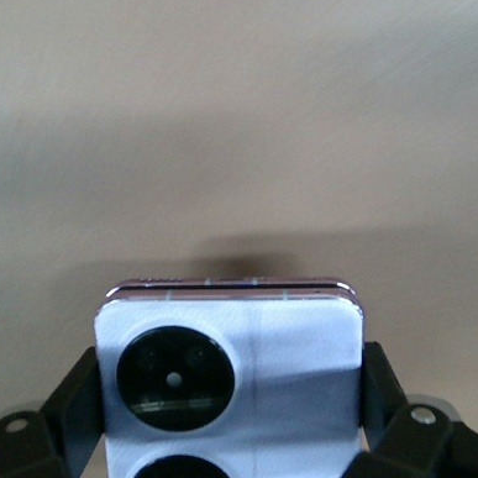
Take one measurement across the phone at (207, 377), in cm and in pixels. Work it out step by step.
Real size ≈ 7.0 cm
Edge pixels: (101, 377), (360, 377)
Size in the image = 360 - 101 = 259 px
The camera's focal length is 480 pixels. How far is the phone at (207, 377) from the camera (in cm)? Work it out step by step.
Distance = focal length · real size / size in the image = 480 · 7.0 / 259 = 13.0 cm
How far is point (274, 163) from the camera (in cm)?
17.0
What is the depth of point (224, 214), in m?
0.173
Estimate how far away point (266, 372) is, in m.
0.128
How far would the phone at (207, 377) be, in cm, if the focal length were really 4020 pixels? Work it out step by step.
Distance = focal length · real size / size in the image = 4020 · 7.0 / 259 = 108.6 cm
